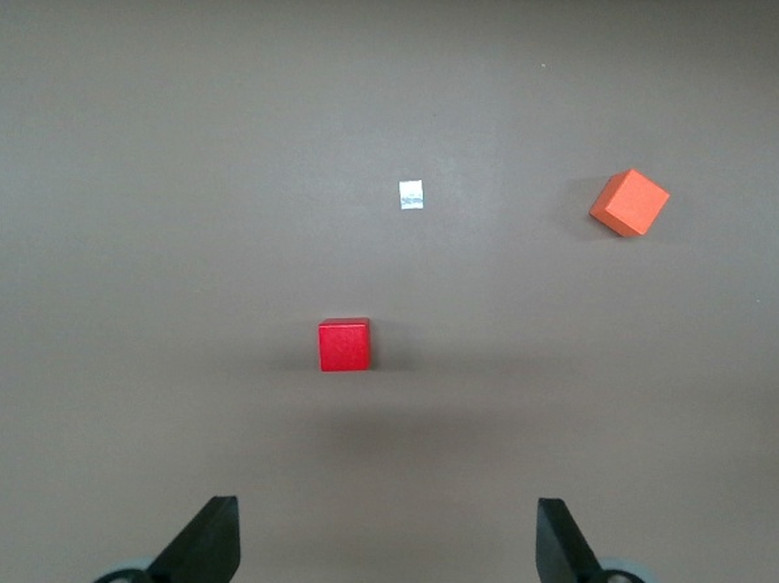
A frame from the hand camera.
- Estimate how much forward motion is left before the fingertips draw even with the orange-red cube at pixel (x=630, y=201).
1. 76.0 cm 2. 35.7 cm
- 2.
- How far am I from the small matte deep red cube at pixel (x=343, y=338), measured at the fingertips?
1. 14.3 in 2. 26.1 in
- 1.
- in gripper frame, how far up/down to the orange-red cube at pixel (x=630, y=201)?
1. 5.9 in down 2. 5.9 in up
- 2.
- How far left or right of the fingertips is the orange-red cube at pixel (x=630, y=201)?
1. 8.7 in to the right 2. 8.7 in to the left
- 1.
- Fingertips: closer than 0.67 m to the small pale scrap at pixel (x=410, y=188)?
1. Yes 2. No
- 1.
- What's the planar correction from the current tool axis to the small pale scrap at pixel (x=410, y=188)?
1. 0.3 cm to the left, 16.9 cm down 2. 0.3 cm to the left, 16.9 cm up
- 2.
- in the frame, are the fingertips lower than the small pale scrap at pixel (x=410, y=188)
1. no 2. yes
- 2.
